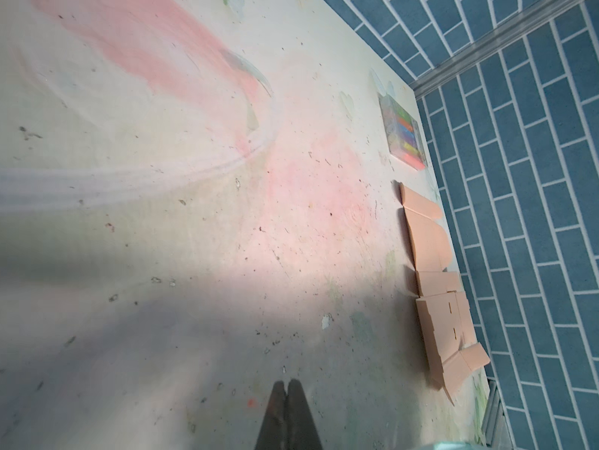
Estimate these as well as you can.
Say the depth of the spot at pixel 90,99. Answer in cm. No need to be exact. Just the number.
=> 14
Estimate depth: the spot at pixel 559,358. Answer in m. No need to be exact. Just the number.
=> 0.57
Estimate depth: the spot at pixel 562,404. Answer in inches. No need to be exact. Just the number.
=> 22
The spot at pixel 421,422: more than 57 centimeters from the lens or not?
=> No.
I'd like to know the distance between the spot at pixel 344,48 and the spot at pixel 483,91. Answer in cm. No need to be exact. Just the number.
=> 45
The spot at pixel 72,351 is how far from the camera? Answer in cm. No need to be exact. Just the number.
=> 10
